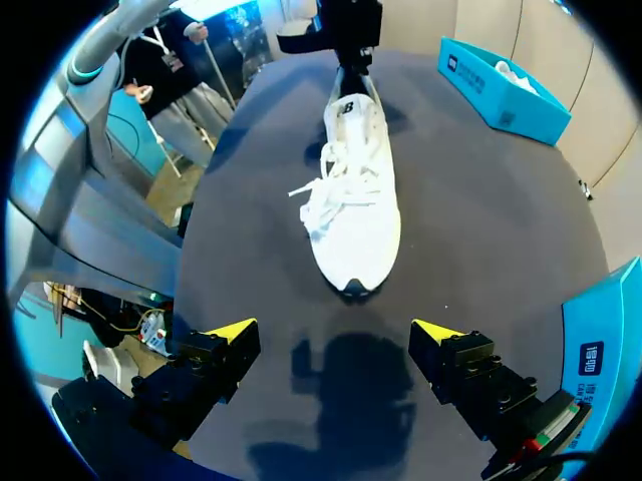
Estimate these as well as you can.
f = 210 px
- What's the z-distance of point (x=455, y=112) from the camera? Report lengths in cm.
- 36.0 centimeters
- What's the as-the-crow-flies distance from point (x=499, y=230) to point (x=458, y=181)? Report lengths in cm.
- 10.2 centimeters
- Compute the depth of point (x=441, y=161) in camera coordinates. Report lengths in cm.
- 30.4 centimeters
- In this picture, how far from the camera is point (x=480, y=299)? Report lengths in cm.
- 21.9 centimeters
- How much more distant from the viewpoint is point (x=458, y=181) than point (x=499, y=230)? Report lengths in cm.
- 3.8 centimeters
